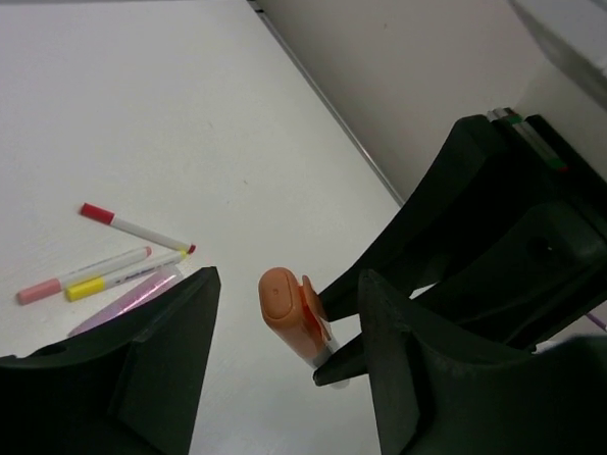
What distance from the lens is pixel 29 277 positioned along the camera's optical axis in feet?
1.147

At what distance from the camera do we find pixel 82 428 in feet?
0.198

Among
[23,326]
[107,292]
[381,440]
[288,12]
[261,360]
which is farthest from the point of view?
[288,12]

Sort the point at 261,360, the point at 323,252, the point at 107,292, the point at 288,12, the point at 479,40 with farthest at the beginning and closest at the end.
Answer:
the point at 288,12 → the point at 479,40 → the point at 323,252 → the point at 261,360 → the point at 107,292

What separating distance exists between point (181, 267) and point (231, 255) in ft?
0.219

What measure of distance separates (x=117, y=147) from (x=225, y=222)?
0.152 metres

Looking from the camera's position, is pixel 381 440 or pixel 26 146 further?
pixel 26 146

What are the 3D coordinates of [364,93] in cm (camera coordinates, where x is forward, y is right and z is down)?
(80.9, 12.4, -27.2)

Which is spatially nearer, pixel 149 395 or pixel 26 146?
pixel 149 395

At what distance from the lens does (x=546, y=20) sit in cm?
9.8

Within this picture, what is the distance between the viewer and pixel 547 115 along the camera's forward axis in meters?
0.139

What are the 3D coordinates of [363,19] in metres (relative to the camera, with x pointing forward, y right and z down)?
(0.745, 0.113, -0.390)

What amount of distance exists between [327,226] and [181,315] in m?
0.520

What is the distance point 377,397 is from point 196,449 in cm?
33.2

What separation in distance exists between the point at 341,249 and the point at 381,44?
1.346 feet

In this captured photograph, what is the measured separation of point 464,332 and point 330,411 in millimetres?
441

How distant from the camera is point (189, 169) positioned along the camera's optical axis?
50.4 centimetres

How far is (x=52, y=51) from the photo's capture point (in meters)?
0.458

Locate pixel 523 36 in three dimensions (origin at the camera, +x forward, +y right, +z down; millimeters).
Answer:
(626, 349, -303)

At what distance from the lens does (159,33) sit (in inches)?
22.65

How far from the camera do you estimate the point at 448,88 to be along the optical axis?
28.33 inches

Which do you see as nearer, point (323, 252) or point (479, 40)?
point (323, 252)

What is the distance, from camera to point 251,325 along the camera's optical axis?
0.464 m
